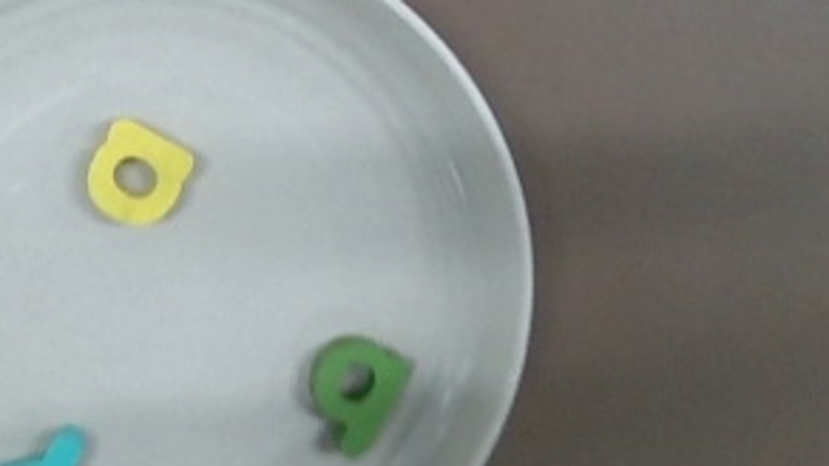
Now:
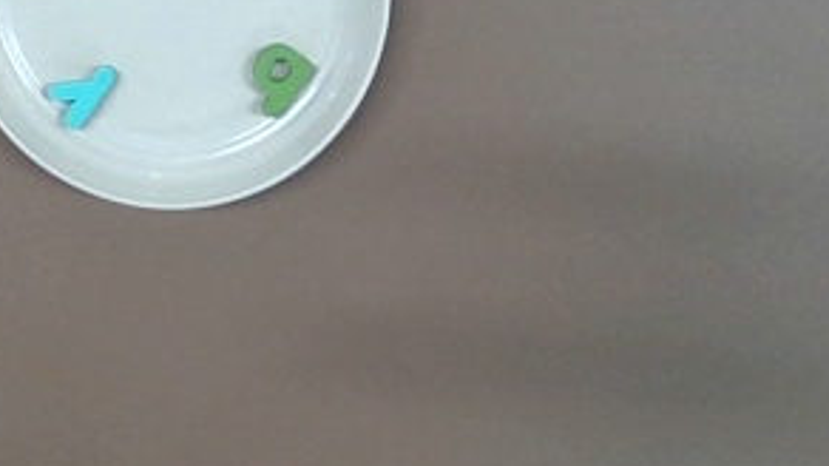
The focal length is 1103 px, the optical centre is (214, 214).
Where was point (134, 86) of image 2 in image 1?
[118, 450]
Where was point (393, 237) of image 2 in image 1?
out of view
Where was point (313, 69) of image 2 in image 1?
[411, 366]
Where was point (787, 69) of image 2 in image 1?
out of view
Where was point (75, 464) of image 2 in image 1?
out of view
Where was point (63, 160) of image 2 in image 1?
out of view
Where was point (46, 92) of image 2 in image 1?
out of view
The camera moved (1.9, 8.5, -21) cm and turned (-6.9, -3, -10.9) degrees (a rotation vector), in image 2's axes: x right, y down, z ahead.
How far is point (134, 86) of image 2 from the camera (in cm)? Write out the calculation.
Match in image 1: (118, 450)
Lens distortion: small
Corrected for the turn = (118, 450) rotated by (6.9, 3, 10.9) degrees = (147, 298)
Disparity in y = 298 - 86 = 212 px
Pixels from centre = 298 - 214 = 84 px
Depth = (focal length * move down - pixels from centre * move ahead) / disparity = (1103 * 8.5 - 84 * (-21)) / 212 = (9375.5 - (-1764)) / 212 = 11139.5 / 212 = 52.5 cm
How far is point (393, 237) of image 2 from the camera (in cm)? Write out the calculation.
Match in image 1: out of view, so can't triangulate
Estimated depth ≈ 55.3 cm
